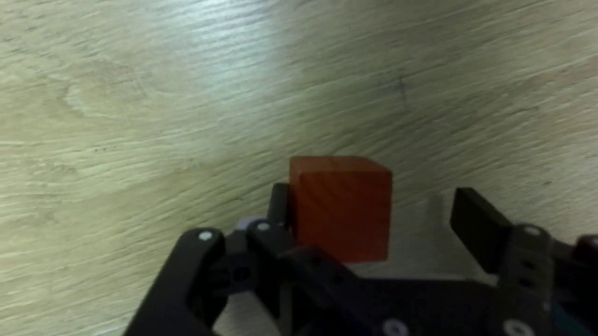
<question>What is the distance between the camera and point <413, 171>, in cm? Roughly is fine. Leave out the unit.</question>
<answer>18</answer>
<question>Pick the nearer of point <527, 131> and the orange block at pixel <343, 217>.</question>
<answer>orange block at pixel <343, 217></answer>
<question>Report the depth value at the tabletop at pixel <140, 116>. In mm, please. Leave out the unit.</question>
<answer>159</answer>
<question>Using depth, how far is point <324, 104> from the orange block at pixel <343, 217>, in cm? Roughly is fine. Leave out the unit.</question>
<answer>6</answer>
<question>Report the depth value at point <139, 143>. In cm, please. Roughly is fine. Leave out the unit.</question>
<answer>16</answer>
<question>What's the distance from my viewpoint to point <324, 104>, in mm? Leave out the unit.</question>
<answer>168</answer>
